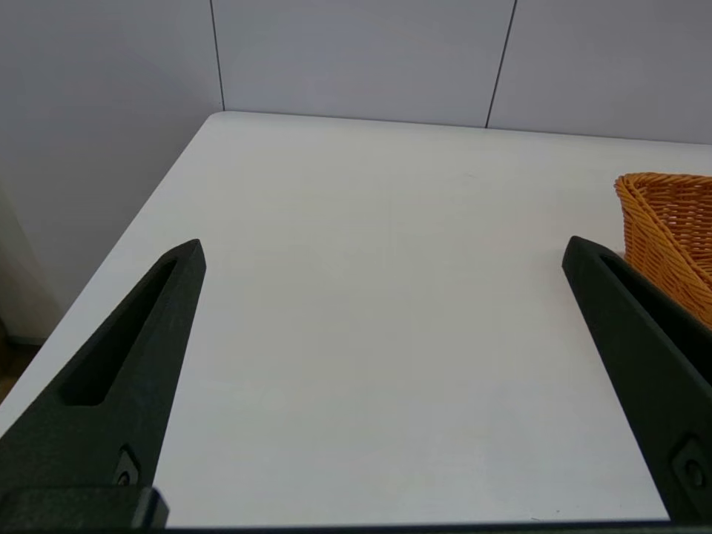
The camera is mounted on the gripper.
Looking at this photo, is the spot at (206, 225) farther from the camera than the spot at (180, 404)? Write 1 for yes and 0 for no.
1

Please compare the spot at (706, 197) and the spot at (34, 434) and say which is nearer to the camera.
spot at (34, 434)

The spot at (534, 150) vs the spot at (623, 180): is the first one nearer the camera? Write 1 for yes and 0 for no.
0

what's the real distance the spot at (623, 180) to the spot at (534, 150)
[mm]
244

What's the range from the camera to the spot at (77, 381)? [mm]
79

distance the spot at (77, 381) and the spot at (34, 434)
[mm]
12

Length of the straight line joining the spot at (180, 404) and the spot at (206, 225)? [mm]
205

